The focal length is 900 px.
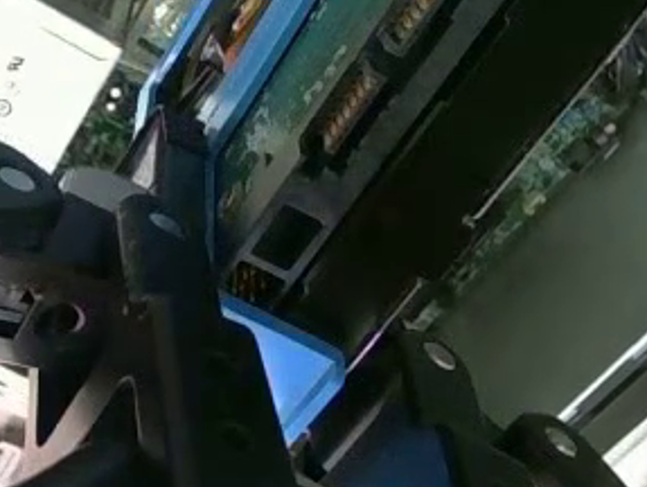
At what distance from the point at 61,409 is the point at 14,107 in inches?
8.80

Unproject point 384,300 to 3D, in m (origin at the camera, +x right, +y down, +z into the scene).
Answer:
(0.009, 0.008, 0.134)

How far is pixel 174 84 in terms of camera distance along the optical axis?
19.6 cm

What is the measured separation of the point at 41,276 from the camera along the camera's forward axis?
0.10 meters

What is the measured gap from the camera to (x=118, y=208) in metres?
0.12

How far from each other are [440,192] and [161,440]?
0.06 m

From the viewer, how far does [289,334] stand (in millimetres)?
128

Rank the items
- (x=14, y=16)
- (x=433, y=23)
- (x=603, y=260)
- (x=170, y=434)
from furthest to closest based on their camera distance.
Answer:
1. (x=603, y=260)
2. (x=14, y=16)
3. (x=433, y=23)
4. (x=170, y=434)

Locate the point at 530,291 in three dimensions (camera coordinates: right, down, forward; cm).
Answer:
(10.5, 2.5, 47.9)

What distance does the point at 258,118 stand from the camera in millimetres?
147

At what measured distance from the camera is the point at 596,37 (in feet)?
0.39

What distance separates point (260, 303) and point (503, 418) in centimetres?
32.2

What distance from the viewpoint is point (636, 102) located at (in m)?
0.48

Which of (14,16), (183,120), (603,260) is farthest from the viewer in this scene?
(603,260)

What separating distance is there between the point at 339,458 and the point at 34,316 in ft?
0.15

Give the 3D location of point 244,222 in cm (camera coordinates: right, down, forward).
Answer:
(-1.2, -0.3, 13.3)

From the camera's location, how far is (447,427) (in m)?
0.11

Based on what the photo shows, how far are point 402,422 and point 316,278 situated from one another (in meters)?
0.03

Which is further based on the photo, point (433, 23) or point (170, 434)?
point (433, 23)

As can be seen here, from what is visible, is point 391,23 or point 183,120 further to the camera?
point 183,120

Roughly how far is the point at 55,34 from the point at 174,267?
0.702ft

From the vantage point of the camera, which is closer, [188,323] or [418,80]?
[188,323]

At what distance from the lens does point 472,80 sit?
0.398 feet
